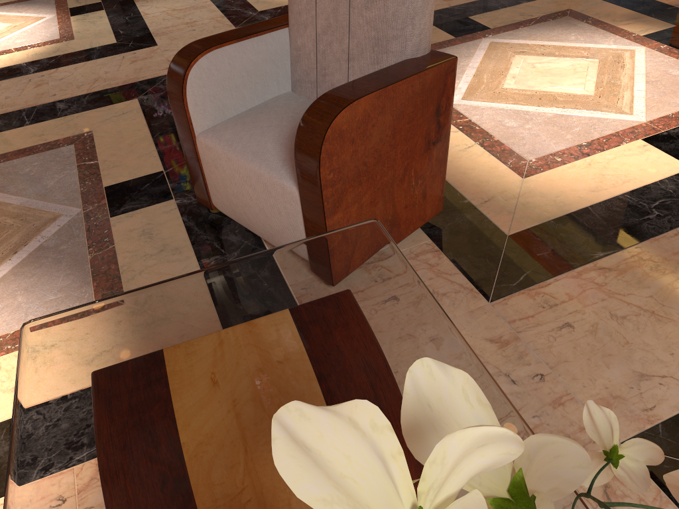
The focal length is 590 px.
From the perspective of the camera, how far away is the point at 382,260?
45.1 inches

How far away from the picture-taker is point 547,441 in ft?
1.36

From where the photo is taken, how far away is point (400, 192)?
1767mm

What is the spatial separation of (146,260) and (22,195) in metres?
0.79

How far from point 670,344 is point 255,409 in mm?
1175

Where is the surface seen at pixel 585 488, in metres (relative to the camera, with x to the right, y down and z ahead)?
(0.52, 0.55, 1.25)

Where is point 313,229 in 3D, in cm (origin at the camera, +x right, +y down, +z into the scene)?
(-7, 0, 164)

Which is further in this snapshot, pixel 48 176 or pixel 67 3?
pixel 67 3

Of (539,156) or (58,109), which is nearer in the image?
(539,156)

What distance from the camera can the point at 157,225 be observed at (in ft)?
7.03

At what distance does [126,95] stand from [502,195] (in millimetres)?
2051

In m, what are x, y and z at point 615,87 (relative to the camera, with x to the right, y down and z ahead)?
(1.26, -0.66, 2.68)

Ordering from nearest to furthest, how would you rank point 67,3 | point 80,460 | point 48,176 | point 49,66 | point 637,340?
point 80,460, point 637,340, point 48,176, point 49,66, point 67,3

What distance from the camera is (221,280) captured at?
114 centimetres

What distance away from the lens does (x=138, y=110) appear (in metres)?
2.93

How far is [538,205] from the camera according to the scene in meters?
2.04

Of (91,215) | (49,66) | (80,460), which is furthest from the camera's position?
(49,66)

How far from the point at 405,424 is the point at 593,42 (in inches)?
127

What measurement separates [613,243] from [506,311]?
0.47 metres

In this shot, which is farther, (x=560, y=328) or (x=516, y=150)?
(x=516, y=150)

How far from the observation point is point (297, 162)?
5.03 ft

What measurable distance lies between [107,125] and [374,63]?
163 cm

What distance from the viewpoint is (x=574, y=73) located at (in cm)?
283
